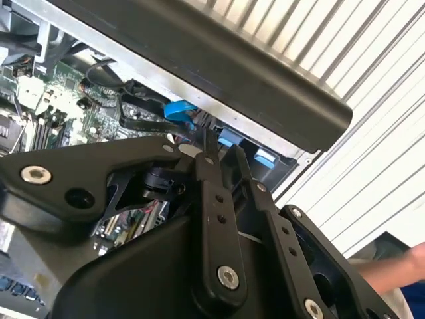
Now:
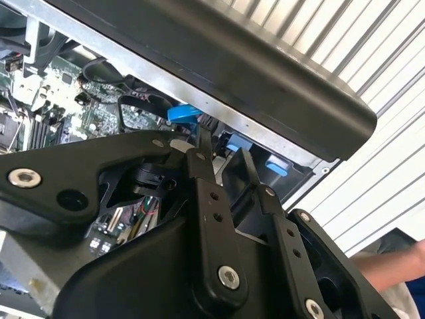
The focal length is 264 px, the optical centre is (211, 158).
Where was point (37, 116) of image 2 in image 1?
[40, 119]
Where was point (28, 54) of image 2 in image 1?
[38, 55]
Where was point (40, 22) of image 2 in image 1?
[51, 25]
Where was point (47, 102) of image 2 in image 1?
[50, 106]
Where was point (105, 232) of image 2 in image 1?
[102, 235]
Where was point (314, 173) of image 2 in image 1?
[298, 164]
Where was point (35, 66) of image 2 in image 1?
[44, 65]
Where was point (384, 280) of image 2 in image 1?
[380, 285]
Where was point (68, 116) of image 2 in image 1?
[70, 120]
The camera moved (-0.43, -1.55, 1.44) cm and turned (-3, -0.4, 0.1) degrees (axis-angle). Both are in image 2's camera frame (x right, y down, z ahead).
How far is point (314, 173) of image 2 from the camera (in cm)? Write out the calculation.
Same point in image 1: (298, 164)
Lens distortion: small
Corrected for the turn = (298, 164) rotated by (3, 0.4, -0.1) degrees = (300, 150)
Shift in y = 150 − 173 = -23 px
Pixels from centre = 150 − 158 = -8 px
Depth = (focal length × move down − pixels from centre × move ahead) / shift = (264 × (-1.55) − (-8) × 1.44) / (-23) = (-409.2 − (-11.52)) / (-23) = -397.68 / (-23) = 17.3 cm
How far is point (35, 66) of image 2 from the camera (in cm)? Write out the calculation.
Same point in image 1: (44, 65)
Lens distortion: small
Corrected for the turn = (44, 65) rotated by (3, 0.4, -0.1) degrees = (43, 50)
Shift in y = 50 − 66 = -16 px
Pixels from centre = 50 − 158 = -108 px
Depth = (focal length × move down − pixels from centre × move ahead) / shift = (264 × (-1.55) − (-108) × 1.44) / (-16) = (-409.2 − (-155.52)) / (-16) = -253.68 / (-16) = 15.9 cm
